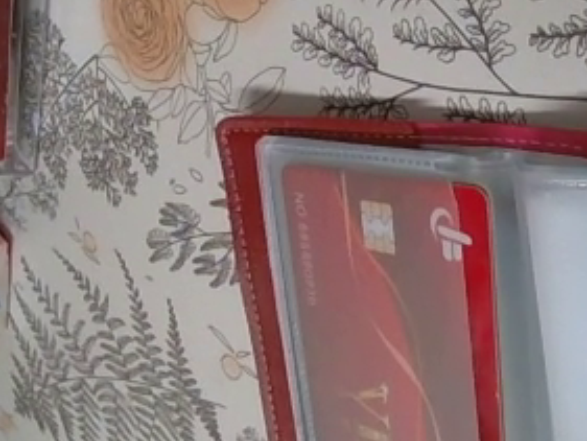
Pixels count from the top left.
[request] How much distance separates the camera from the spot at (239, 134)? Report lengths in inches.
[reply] Somewhere near 8 inches.
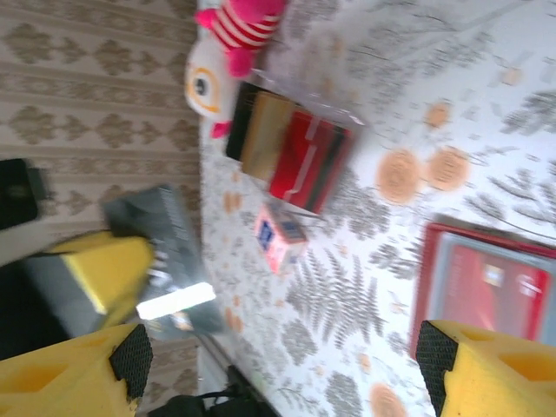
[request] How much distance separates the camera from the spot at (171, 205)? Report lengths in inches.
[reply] Somewhere near 7 inches.
